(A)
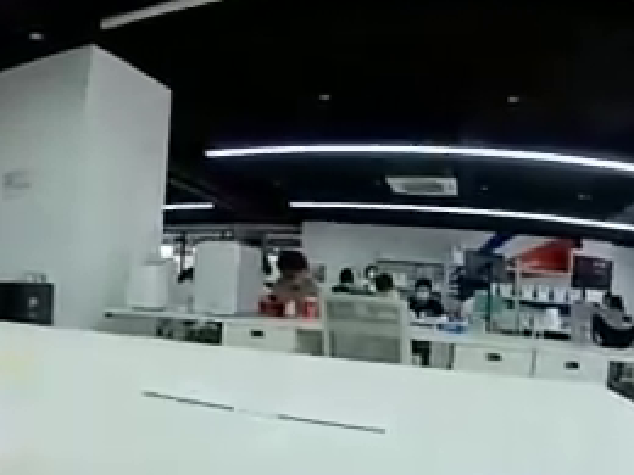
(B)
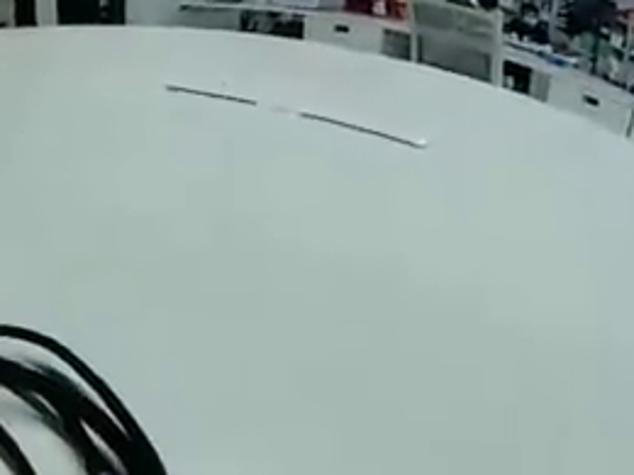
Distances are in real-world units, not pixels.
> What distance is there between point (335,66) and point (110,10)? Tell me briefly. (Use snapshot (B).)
About 7.9 ft, straight-line.
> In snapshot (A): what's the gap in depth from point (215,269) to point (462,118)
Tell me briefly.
6.2 ft, approximately.
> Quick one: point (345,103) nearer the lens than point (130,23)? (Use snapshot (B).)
yes
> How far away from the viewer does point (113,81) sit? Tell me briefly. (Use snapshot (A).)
Estimated at 11.1 ft.
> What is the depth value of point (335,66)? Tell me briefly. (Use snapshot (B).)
2.7 ft.
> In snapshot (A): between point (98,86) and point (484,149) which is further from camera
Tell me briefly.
Point (484,149) is deeper.
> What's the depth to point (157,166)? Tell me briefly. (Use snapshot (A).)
About 12.7 ft from the camera.
